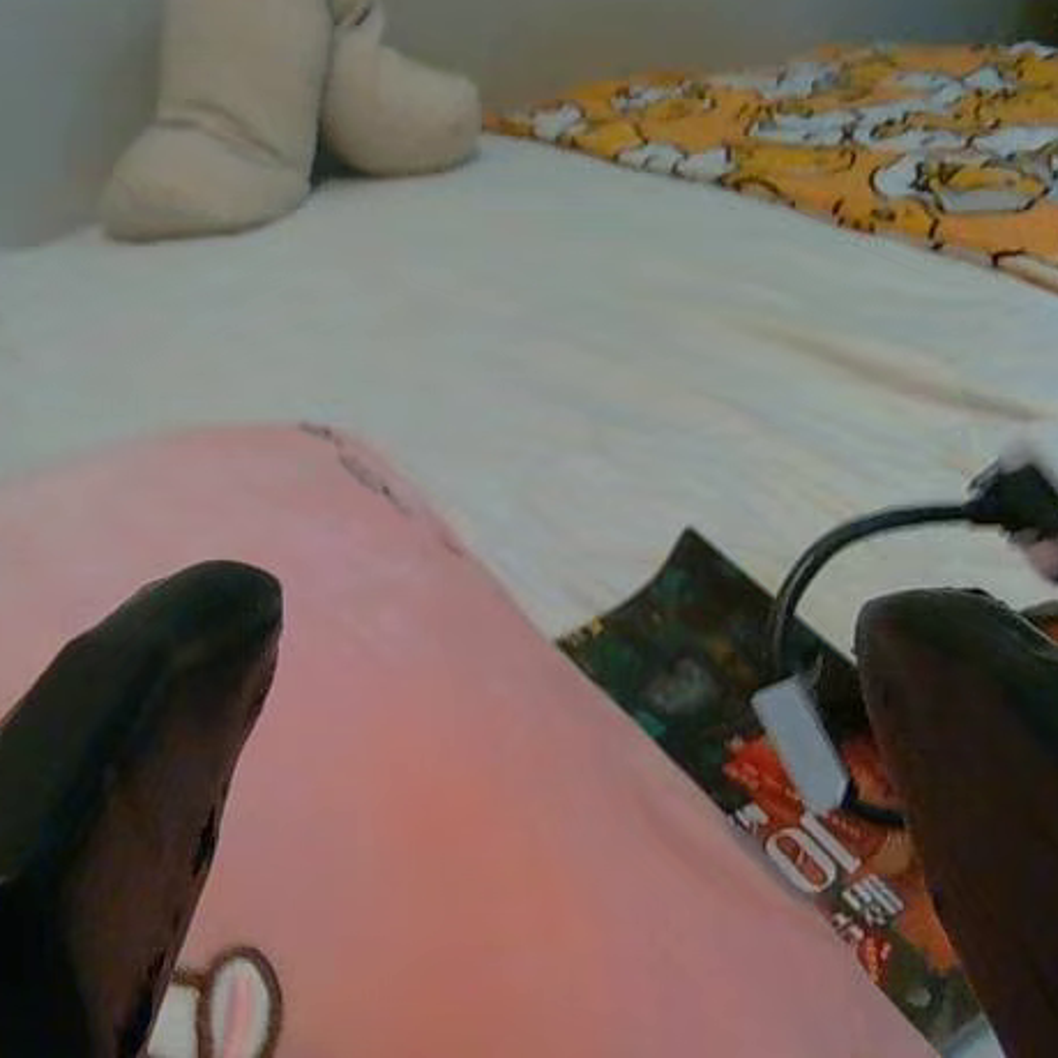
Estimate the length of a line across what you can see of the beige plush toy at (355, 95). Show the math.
Real span ≈ 36.7 cm
Edges: (160, 95), (475, 95)
Apparent span = 475 - 160 = 315 px
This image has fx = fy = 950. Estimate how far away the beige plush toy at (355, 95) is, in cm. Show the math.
Depth = focal length * real span / apparent span = 950 * 36.7 / 315 = 110.7 cm
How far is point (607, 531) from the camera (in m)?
0.503
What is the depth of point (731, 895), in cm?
21.0
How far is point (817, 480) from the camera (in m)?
0.531
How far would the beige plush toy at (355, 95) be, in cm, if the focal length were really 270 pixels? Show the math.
Depth = focal length * real span / apparent span = 270 * 36.7 / 315 = 31.5 cm
